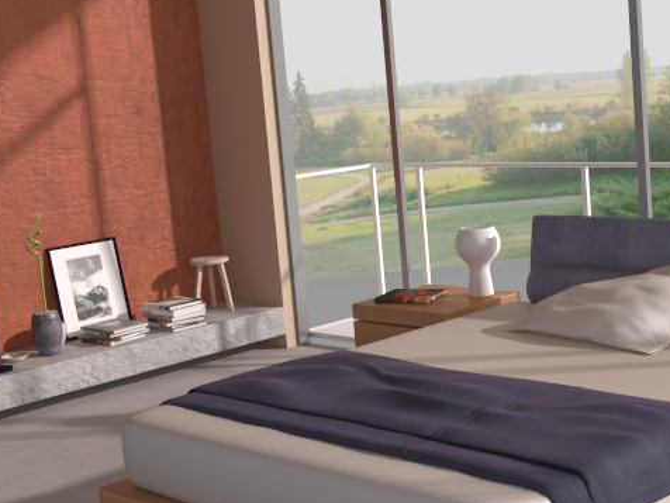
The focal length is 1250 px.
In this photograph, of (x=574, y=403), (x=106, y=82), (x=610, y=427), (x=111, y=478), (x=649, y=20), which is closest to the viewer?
(x=610, y=427)

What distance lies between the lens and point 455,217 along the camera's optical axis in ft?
82.3

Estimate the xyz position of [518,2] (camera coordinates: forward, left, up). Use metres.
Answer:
(24.54, -3.65, 4.95)

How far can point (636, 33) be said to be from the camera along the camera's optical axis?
581 centimetres

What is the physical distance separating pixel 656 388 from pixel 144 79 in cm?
462

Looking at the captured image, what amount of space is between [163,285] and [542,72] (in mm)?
17917

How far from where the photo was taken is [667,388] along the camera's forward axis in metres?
4.15

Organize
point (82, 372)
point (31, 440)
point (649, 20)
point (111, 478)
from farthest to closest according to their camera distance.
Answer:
1. point (649, 20)
2. point (82, 372)
3. point (31, 440)
4. point (111, 478)

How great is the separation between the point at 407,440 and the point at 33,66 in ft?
14.4

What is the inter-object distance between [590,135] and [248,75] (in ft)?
59.3

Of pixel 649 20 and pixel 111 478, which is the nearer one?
pixel 111 478

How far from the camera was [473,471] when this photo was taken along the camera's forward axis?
3486 mm

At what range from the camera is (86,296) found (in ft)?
24.9

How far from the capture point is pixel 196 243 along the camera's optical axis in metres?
8.20

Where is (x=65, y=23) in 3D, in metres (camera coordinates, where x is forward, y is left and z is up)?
(7.50, 1.58, 1.34)

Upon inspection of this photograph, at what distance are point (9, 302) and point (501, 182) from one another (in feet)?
60.7

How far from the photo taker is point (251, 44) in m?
7.78

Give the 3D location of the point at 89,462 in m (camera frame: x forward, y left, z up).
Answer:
(5.95, 1.14, -0.98)

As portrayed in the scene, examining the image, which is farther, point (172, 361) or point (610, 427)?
point (172, 361)

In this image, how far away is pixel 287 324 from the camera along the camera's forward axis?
26.2 feet

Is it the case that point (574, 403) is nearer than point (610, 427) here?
No

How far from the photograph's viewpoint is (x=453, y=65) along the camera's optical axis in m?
24.6

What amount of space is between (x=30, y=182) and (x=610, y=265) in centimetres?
354
